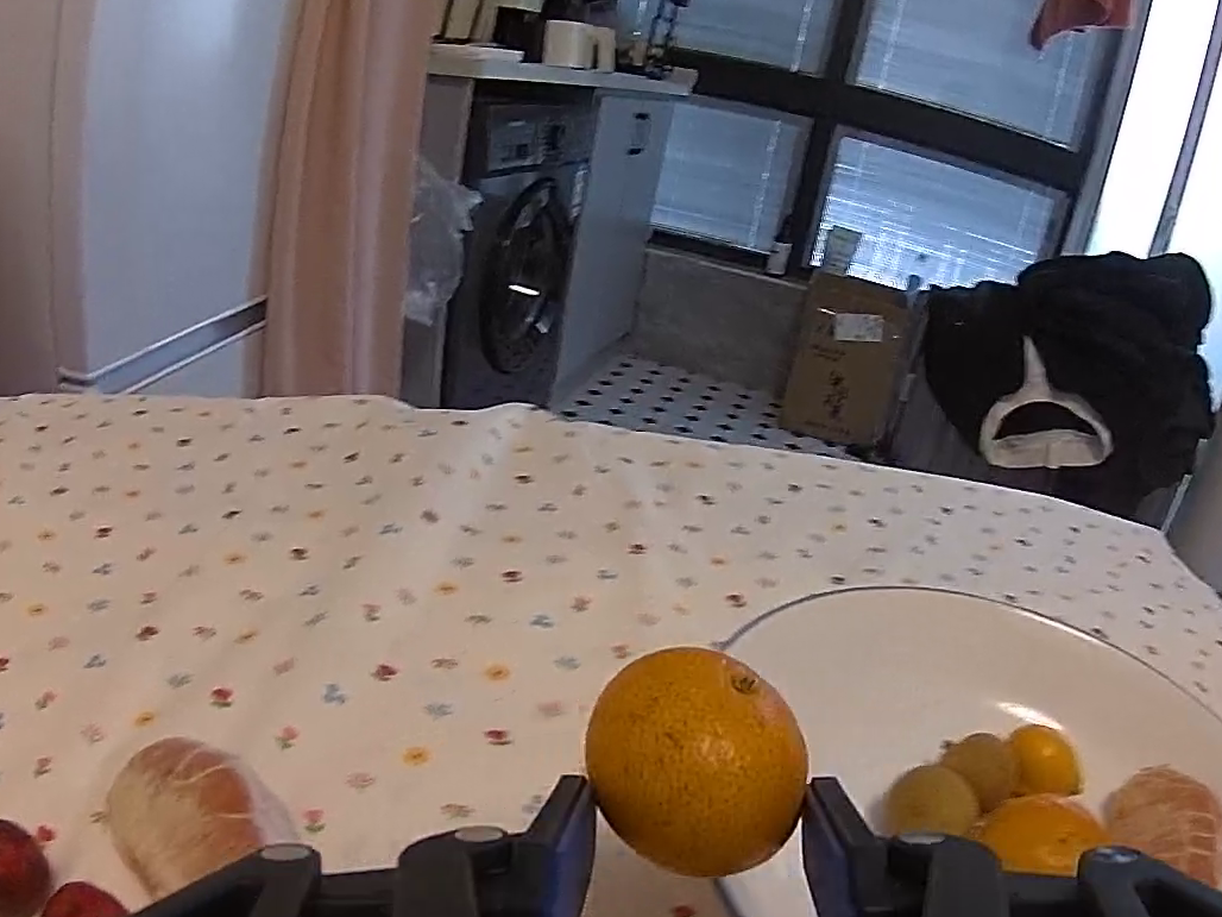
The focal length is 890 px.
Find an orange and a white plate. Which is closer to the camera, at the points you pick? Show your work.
Orange: pixel (695, 751), depth ≈ 13.9 cm
White plate: pixel (880, 676), depth ≈ 28.8 cm
Compare the depths: 13.9 < 28.8
Closer to the camera: orange
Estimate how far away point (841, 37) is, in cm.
226.6
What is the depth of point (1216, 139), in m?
1.408
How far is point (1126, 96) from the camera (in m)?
1.978
